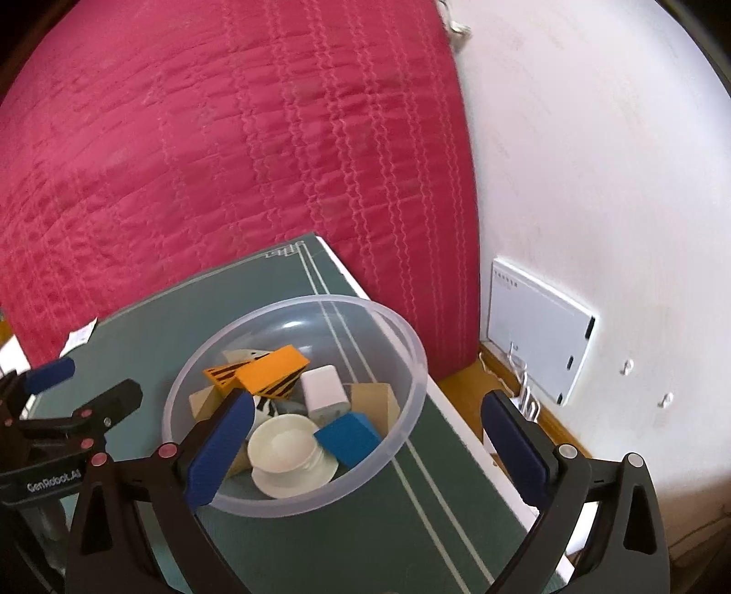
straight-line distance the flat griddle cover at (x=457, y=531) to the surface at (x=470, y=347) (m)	Not found.
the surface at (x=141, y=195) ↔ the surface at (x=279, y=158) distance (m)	0.350
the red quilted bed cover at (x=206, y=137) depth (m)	0.468
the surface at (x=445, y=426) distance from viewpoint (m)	0.182
